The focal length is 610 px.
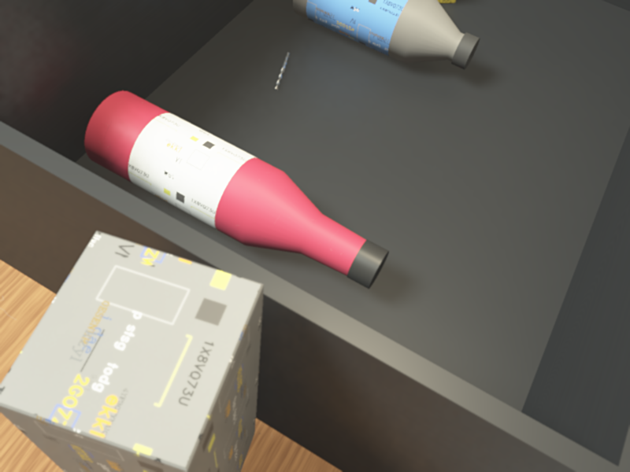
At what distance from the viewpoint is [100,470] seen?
0.236 meters

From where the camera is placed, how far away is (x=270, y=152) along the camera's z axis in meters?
0.511

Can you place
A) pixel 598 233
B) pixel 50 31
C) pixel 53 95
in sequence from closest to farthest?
pixel 50 31 < pixel 53 95 < pixel 598 233

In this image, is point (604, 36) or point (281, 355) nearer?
point (281, 355)

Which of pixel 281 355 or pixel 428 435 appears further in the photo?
pixel 281 355

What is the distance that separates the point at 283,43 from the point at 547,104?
25.8cm

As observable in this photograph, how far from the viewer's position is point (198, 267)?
0.225 m

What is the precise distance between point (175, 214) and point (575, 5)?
0.499 meters

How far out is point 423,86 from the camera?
574 mm

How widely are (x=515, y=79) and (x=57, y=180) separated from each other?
461mm

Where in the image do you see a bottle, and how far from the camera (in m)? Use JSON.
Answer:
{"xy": [222, 186], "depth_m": 0.418}

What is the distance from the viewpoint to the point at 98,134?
0.440 m

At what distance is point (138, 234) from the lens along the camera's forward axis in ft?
0.895

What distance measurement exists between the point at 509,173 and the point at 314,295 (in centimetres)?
21.0

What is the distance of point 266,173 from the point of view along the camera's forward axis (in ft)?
1.390

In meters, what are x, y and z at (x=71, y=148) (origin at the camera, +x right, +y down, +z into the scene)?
(-0.188, -0.068, 0.473)

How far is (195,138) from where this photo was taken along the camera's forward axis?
1.423 ft

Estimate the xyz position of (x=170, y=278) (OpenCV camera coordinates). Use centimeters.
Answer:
(-5.2, 1.5, 22.1)
